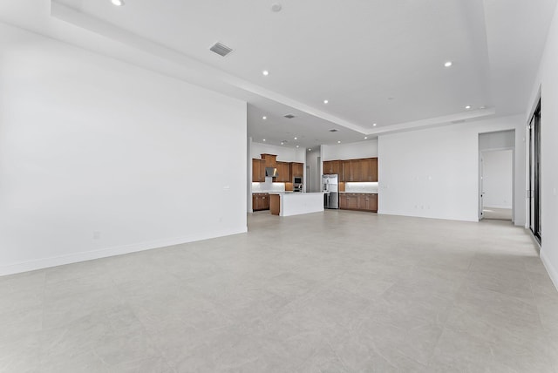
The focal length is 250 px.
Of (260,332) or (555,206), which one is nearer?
(260,332)

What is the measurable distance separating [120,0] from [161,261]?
3562mm

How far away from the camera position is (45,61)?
11.7 feet

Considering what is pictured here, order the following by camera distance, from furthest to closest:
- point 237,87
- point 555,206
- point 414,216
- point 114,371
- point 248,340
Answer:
point 414,216
point 237,87
point 555,206
point 248,340
point 114,371

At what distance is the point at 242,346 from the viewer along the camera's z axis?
1.79 m

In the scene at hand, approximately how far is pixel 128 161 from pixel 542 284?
6147mm

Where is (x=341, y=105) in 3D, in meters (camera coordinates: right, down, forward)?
(1.78, -2.30, 7.04)

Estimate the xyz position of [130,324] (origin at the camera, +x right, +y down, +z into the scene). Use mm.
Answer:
(-1256, 1168, 2084)

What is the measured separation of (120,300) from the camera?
2537 millimetres

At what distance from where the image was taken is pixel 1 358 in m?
1.67

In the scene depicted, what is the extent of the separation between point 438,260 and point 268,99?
4700 millimetres

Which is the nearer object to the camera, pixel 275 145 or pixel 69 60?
pixel 69 60

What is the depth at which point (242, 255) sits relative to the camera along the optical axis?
4.12m

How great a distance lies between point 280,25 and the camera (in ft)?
11.5

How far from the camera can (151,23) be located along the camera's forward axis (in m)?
3.48

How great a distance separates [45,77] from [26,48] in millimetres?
397

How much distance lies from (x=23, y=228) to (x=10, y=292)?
105 cm

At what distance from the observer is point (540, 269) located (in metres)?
3.41

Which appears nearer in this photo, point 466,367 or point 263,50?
point 466,367

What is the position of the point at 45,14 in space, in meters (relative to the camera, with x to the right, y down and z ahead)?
(-3.00, -2.21, 3.17)

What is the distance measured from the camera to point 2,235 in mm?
3254

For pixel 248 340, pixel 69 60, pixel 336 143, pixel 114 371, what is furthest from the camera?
pixel 336 143

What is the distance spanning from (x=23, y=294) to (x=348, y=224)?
679cm
